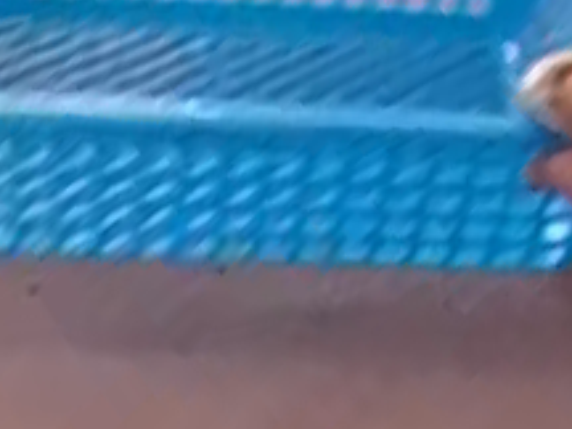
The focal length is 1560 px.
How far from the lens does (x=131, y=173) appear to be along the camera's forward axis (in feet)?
1.61

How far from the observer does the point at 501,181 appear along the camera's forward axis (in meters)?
0.50

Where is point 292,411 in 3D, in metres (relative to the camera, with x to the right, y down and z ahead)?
(0.002, 0.063, 0.499)

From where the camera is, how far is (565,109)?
0.44m

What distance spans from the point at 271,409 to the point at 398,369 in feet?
0.19

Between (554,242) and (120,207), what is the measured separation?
14.9 centimetres

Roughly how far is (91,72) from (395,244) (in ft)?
0.61

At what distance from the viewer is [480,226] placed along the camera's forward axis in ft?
1.71

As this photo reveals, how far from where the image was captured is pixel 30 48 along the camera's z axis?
64.4 centimetres

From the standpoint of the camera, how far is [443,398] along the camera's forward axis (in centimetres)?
51.8

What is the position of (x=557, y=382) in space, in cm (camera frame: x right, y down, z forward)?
(8.9, 5.5, 51.6)

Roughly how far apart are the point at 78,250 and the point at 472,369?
0.14 meters

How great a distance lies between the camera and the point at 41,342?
497mm

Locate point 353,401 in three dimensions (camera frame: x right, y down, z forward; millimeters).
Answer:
(22, 61, 515)

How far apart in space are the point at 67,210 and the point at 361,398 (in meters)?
0.12

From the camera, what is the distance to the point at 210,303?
0.56 m

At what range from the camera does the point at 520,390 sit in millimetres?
516

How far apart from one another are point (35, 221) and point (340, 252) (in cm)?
10.4
